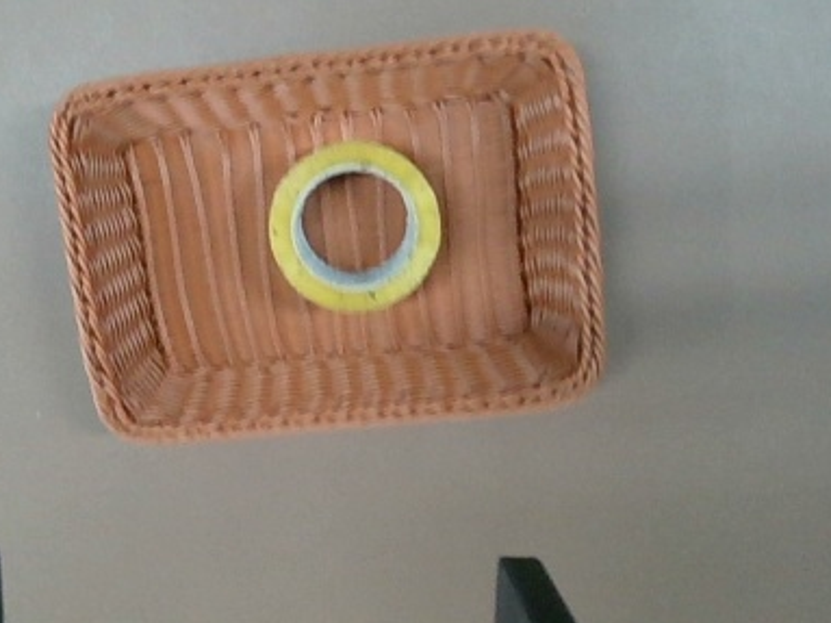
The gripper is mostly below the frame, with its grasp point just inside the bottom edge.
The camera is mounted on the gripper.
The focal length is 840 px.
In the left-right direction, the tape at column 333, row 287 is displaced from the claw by 2.9 cm to the right.
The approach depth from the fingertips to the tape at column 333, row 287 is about 40.3 cm.
